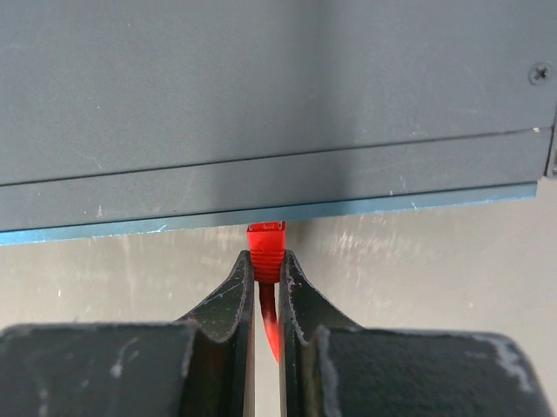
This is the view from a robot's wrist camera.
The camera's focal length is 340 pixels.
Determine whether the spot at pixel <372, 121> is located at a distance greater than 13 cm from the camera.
nope

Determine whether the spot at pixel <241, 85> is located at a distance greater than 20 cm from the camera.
nope

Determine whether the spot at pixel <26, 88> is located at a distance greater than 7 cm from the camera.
yep

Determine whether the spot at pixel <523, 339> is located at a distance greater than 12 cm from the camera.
yep

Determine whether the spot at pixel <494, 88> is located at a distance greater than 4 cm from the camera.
yep

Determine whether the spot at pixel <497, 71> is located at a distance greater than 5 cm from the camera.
yep

